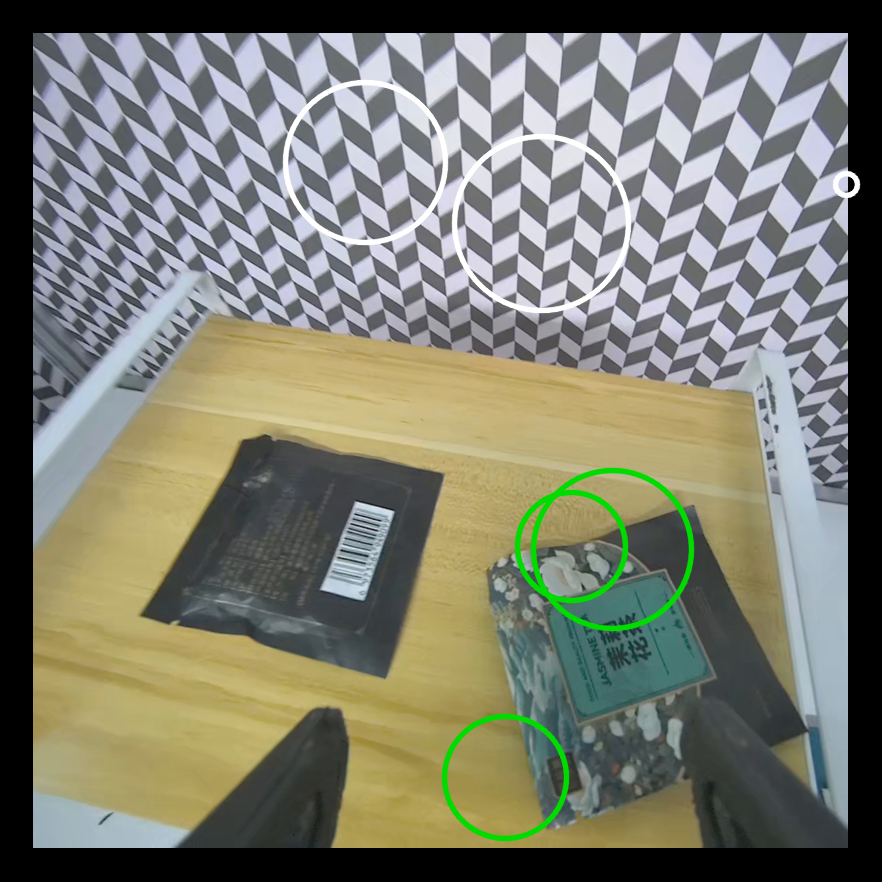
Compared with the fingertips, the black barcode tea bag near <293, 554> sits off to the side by 7.3 centimeters left.
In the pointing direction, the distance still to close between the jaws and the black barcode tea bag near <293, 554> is 7.5 centimeters.
